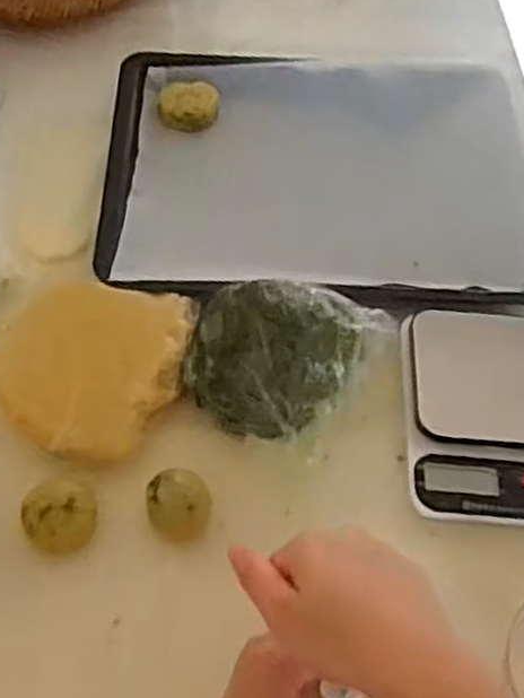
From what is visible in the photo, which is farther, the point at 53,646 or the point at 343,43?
the point at 343,43

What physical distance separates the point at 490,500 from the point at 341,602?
252 millimetres

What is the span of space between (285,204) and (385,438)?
27.1 centimetres

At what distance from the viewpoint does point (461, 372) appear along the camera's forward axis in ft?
2.080

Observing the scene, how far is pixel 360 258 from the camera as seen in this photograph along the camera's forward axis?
30.25 inches

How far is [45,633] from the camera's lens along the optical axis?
1.769 feet

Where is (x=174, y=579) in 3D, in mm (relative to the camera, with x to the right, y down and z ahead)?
(-62, 163, 575)

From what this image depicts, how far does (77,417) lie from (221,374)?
0.112 meters

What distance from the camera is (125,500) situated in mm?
587

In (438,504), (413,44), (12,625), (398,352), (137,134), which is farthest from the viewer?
(413,44)

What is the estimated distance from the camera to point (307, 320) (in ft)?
1.981

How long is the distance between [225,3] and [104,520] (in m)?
0.715

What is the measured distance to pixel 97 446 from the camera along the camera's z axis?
1.954ft

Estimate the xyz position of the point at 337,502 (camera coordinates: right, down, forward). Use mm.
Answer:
(55, 115, 616)

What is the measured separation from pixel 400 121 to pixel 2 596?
0.561 m

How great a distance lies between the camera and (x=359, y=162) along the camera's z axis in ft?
2.630

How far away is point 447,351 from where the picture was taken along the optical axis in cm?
64.4

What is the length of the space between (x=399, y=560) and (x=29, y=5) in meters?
0.695

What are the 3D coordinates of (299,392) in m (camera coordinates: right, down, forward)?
(0.027, 0.032, 0.608)

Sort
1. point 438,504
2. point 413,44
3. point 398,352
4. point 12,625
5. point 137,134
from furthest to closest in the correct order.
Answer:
point 413,44 → point 137,134 → point 398,352 → point 438,504 → point 12,625

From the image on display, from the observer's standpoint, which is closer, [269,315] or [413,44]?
[269,315]

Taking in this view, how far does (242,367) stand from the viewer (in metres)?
0.608

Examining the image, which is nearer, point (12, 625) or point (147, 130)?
point (12, 625)
